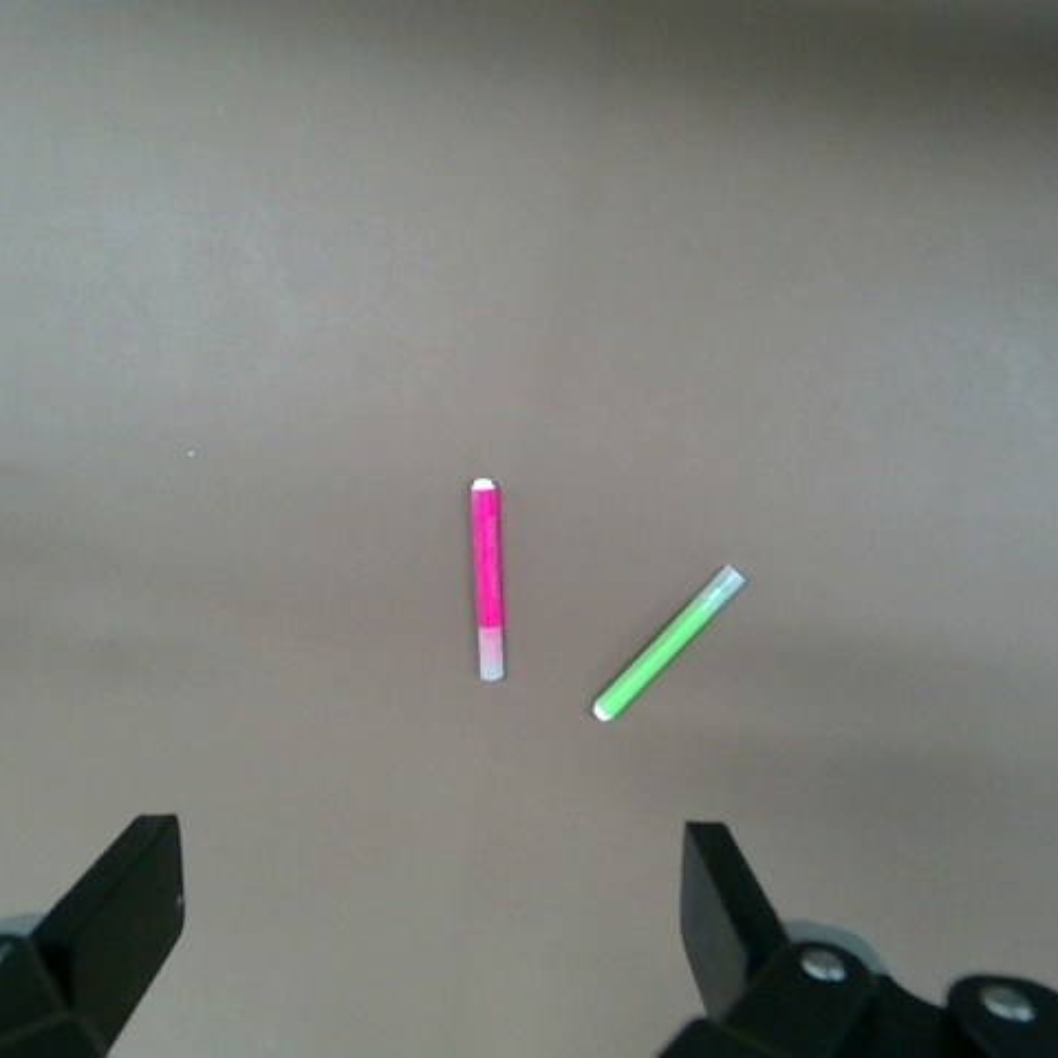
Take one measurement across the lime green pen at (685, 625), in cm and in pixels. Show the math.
Physical size: about 13.4 cm
Endpoints: (597, 718), (737, 572)
Apparent size = sqrt((737 - 597)^2 + (718 - 572)^2) = 202 px
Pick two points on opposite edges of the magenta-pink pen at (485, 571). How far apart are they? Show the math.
Physical size: about 13.4 cm
Endpoints: (483, 479), (489, 679)
Apparent size = sqrt((489 - 483)^2 + (679 - 479)^2) = 200 px
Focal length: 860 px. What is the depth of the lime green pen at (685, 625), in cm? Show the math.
Distance from the camera = focal length * physical size / apparent size = 860 * 13.4 / 202 = 57.0 cm
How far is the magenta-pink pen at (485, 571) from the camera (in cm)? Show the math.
Distance from the camera = focal length * physical size / apparent size = 860 * 13.4 / 200 = 57.6 cm
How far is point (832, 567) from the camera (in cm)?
55.5
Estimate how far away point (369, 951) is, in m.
0.608
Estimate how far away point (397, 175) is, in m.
0.541
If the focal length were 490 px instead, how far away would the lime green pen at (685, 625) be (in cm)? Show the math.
Distance from the camera = focal length * physical size / apparent size = 490 * 13.4 / 202 = 32.5 cm
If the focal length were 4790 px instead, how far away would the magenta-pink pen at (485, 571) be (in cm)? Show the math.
Distance from the camera = focal length * physical size / apparent size = 4790 * 13.4 / 200 = 320.9 cm
